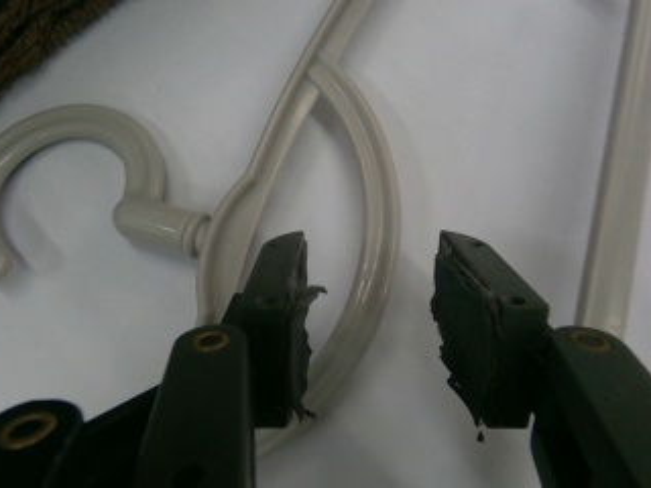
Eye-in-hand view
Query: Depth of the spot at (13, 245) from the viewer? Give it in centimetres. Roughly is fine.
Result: 14 centimetres
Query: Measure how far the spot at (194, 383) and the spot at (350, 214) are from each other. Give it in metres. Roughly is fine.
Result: 0.08 metres
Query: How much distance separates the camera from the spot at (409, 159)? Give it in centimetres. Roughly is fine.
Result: 13 centimetres
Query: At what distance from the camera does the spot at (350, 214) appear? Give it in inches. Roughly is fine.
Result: 5 inches
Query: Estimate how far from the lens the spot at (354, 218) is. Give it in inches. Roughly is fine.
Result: 5 inches
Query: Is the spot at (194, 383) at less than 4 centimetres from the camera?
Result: No
